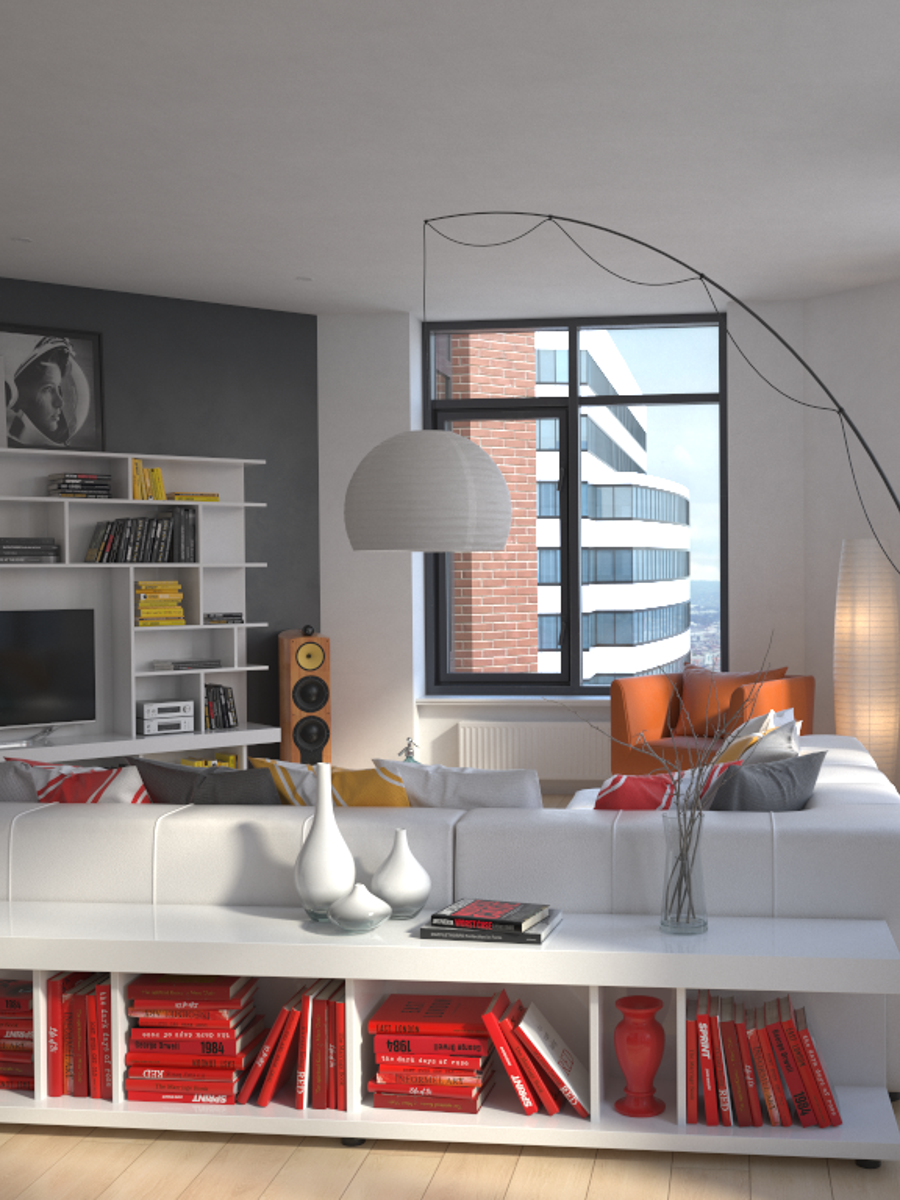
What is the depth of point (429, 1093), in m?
3.44
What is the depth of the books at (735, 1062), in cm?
333.6
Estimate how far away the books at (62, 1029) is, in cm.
356.3
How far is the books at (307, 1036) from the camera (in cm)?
346.1
